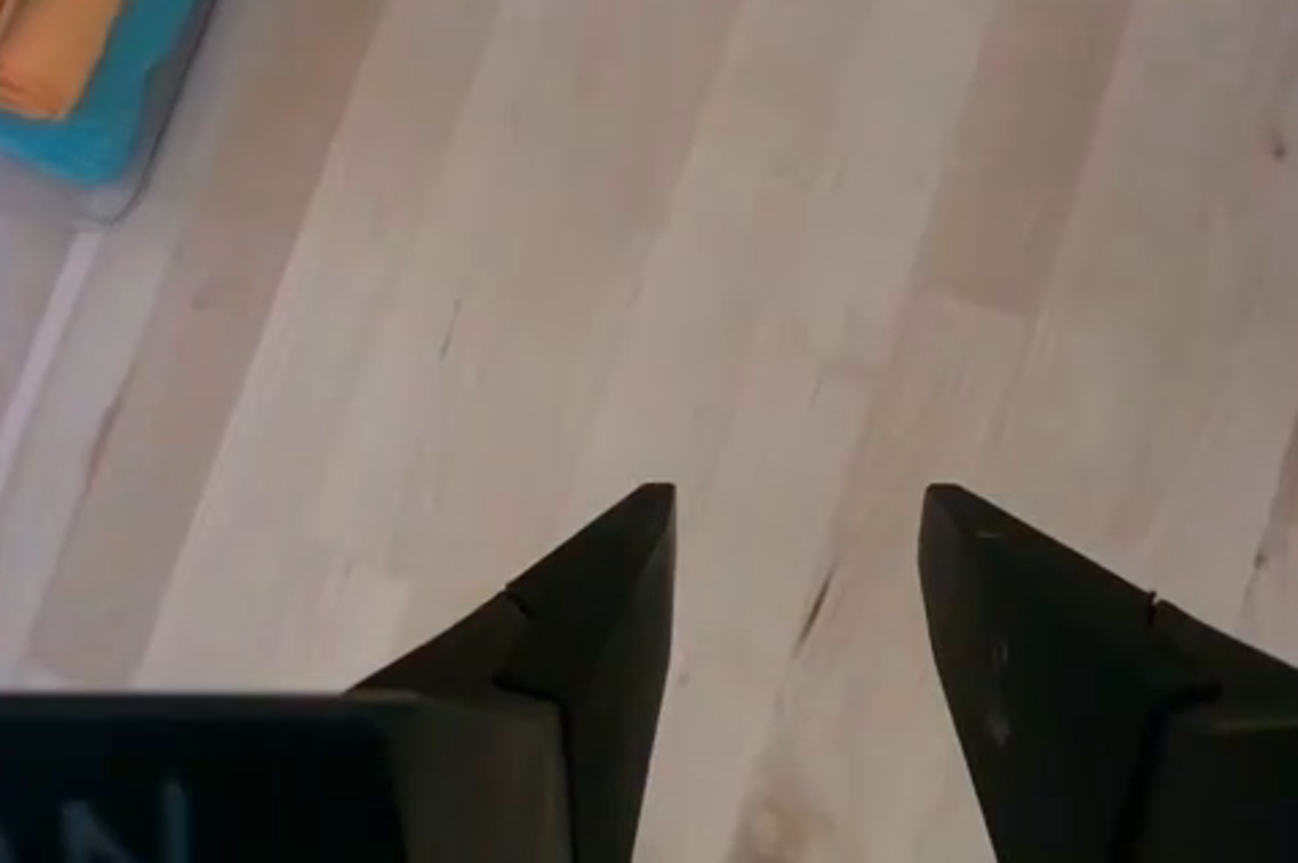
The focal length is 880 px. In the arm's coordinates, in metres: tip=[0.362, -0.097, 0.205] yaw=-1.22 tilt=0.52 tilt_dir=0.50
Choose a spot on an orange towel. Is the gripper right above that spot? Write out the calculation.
Orange towel: pixel (28, 80)
Spot straight below the gripper: (801, 535)
Offset right in the picture ≈ -0.262 m
Offset up in the picture ≈ 0.153 m
Picture right, in the arm's axes = (cos(yaw), sin(yaw)) = (cos(-1.22), sin(-1.22)) = (0.344, -0.939)
Picture up, in the arm's axes = (-sin(yaw), cos(yaw)) = (0.939, 0.344)
Move = offset right × picture right + offset up × picture up = -0.262 × (0.344, -0.939) + 0.153 × (0.939, 0.344) = (0.054, 0.299) m
New position = tip + move = (0.362, -0.097) + (0.054, 0.299) = (0.416, 0.202) m
Distance to move = √(0.054² + 0.299²) = 0.304 m
Lined up (within 0.02 m)? 0.304 ≥ 0.02, so no
